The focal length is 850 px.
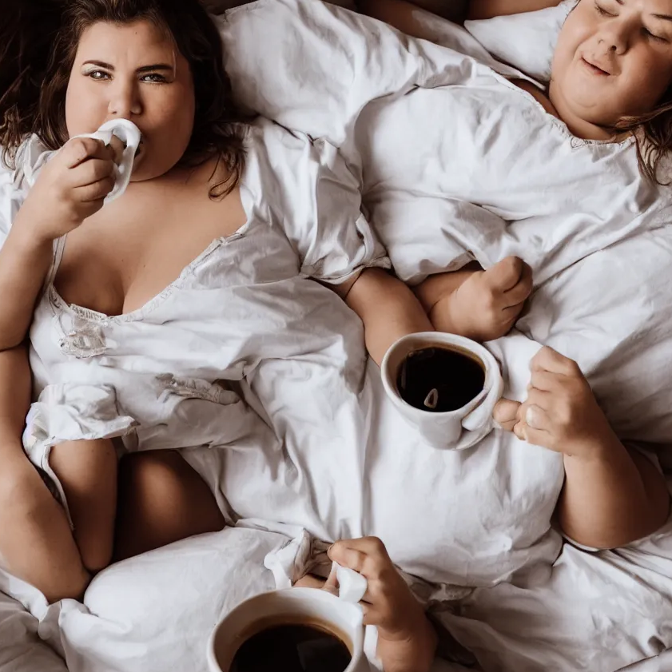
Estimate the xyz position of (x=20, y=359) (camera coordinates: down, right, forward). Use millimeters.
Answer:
(25, -345, 928)

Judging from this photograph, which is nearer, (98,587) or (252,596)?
(252,596)

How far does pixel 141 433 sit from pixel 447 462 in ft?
1.06

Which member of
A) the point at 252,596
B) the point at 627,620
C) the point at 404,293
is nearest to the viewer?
the point at 252,596

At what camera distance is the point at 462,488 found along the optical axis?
852 millimetres

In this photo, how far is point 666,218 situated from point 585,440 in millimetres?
309

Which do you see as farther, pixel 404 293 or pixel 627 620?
pixel 404 293

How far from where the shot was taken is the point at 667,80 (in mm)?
965

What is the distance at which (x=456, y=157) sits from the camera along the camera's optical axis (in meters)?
1.01

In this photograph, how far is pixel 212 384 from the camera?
940mm

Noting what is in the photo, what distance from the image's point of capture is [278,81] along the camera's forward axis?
101 centimetres

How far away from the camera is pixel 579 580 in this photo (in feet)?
2.86

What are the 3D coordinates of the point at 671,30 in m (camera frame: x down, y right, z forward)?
(-0.33, 0.37, 0.93)

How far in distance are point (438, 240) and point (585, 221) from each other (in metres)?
0.17

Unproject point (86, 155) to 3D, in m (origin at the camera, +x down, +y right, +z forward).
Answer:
(-0.17, -0.24, 0.81)

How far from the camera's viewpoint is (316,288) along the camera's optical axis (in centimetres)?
98

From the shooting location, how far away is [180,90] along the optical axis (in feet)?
3.00

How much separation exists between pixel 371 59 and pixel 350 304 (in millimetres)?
290

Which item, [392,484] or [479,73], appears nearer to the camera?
[392,484]

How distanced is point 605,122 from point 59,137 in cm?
65

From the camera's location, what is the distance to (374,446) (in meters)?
0.90

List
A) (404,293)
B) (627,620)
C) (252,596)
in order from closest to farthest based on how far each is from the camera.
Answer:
(252,596), (627,620), (404,293)

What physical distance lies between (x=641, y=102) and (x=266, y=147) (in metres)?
0.43
